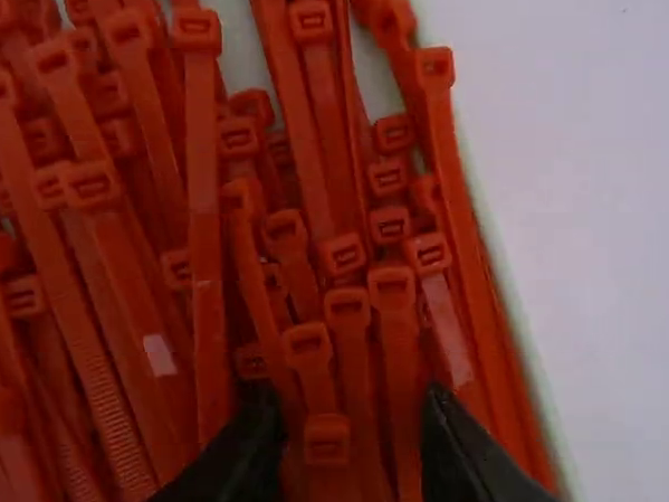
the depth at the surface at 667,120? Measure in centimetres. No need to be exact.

11 cm

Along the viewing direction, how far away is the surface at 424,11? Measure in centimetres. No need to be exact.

11 cm

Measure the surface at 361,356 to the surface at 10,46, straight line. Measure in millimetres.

99 mm

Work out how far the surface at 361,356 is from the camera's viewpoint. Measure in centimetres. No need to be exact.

9 cm

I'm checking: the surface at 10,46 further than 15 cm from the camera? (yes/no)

no

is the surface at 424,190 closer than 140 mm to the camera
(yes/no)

yes

